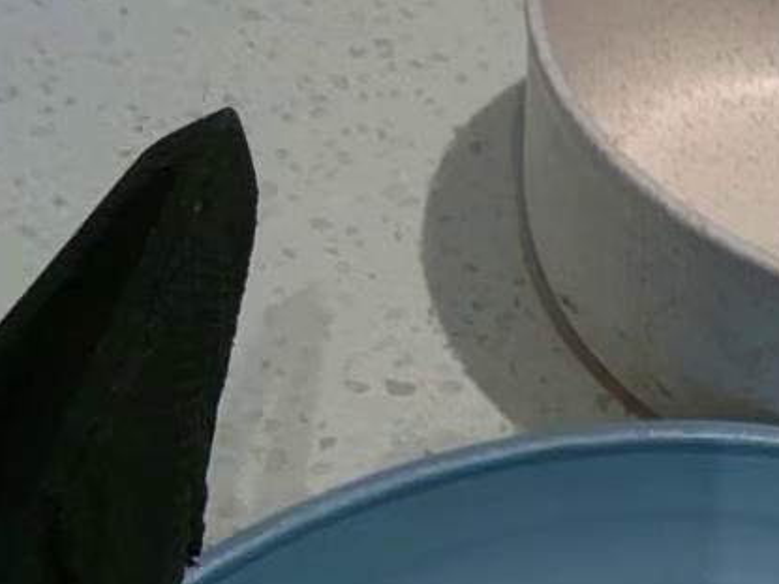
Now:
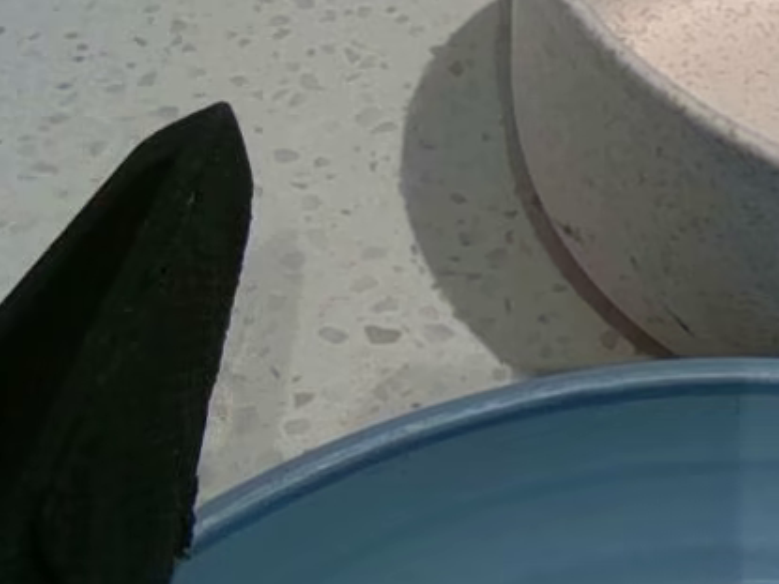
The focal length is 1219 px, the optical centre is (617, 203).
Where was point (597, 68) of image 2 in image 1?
[593, 166]
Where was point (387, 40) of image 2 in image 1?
[414, 120]
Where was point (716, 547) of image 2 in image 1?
out of view
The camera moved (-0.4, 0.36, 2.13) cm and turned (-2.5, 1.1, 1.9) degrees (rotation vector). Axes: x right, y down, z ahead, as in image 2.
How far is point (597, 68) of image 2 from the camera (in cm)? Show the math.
Same point in image 1: (593, 166)
Lens distortion: small
With the camera's turn undone = (593, 166) rotated by (2.5, -1.1, -1.9) degrees = (567, 114)
Disparity in y = 114 - 68 = 46 px
Pixels from centre = 114 - 203 = -89 px
Depth = (focal length · move down - pixels from centre · move ahead) / disparity = (1219 · 0.36 - (-89) · 2.13) / 46 = (438.84 - (-189.57)) / 46 = 628.41 / 46 = 13.7 cm
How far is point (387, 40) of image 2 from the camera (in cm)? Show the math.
Same point in image 1: (414, 120)
Lens distortion: small
With the camera's turn undone = (414, 120) rotated by (2.5, -1.1, -1.9) degrees = (385, 73)
Disparity in y = 73 - 40 = 33 px
Pixels from centre = 73 - 203 = -130 px
Depth = (focal length · move down - pixels from centre · move ahead) / disparity = (1219 · 0.36 - (-130) · 2.13) / 33 = (438.84 - (-276.9)) / 33 = 715.74 / 33 = 21.7 cm
